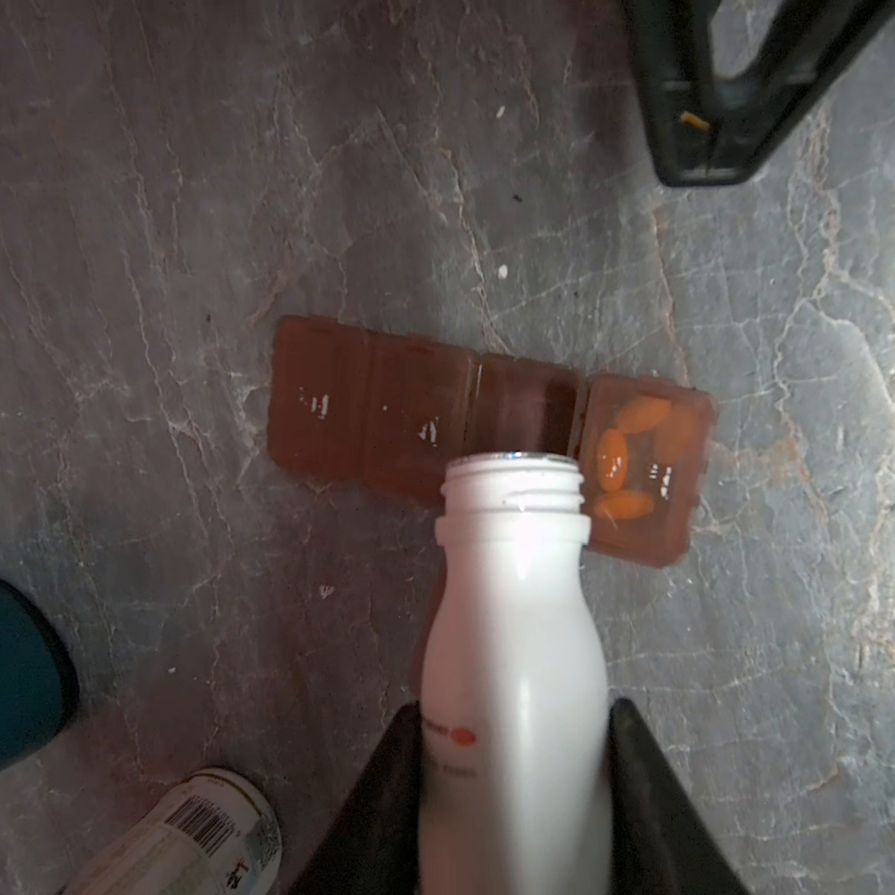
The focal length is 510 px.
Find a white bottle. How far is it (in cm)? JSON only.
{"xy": [517, 831], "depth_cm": 7.3}
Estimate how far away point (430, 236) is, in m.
0.14
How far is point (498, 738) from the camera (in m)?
0.08
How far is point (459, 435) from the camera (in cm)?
12.6
